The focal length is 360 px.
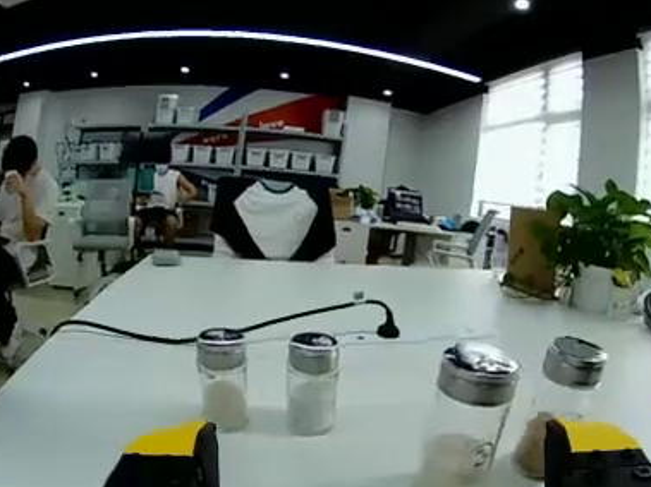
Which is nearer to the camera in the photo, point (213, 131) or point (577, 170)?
point (577, 170)

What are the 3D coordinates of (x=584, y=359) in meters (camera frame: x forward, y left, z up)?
(0.207, -0.190, -0.085)

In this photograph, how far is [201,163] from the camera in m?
4.817

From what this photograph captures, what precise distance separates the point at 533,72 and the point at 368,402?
4.006 meters

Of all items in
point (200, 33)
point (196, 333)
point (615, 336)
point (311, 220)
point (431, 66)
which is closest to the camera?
point (196, 333)

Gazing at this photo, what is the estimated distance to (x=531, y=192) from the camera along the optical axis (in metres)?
3.162

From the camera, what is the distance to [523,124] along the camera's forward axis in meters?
3.306

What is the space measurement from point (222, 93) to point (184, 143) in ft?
3.060

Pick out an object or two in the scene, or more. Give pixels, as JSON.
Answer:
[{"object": "black cable", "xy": [299, 314]}, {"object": "white table", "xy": [81, 443]}]

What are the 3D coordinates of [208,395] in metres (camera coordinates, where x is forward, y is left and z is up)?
(0.288, 0.107, -0.130)

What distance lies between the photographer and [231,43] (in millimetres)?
4182

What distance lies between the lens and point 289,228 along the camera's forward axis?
1.311 metres

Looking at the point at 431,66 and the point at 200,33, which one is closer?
the point at 200,33

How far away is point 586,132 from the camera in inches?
92.68

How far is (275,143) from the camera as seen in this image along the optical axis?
5.048 metres

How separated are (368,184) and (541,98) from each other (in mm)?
2751

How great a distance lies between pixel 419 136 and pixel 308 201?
179.00 inches

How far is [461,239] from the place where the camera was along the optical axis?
3130 millimetres
